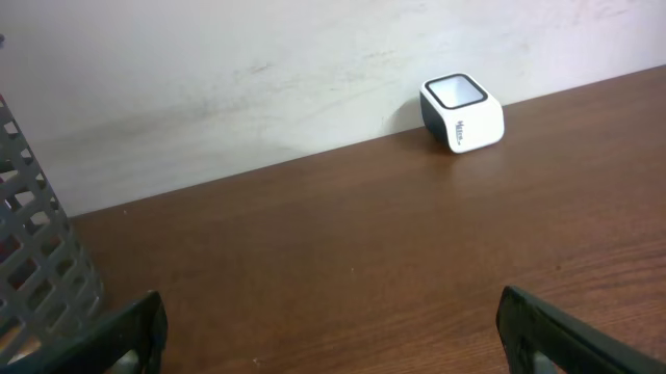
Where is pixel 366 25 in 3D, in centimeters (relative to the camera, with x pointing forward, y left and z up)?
(54.6, -5.2, 26.4)

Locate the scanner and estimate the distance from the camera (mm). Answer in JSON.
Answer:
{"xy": [464, 112], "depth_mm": 494}

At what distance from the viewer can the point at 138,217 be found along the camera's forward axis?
0.567m

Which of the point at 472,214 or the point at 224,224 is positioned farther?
the point at 224,224

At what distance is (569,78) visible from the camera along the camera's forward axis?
2.061 feet

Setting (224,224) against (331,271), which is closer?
(331,271)

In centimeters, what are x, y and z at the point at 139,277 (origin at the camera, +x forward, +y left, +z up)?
(41.8, 24.3, -11.2)

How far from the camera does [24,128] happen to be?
0.563 m

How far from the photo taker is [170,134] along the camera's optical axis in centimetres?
59.4

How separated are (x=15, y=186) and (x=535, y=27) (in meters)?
0.727

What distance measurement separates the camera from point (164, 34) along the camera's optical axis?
521mm

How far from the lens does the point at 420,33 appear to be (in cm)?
56.2

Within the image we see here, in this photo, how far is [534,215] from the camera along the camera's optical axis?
0.364 meters

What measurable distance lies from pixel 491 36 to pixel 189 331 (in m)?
0.626

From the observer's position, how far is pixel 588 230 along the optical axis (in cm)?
33.0

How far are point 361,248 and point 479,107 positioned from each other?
0.941ft

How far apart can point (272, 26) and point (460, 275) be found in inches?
17.97

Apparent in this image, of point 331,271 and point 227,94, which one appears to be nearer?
point 331,271
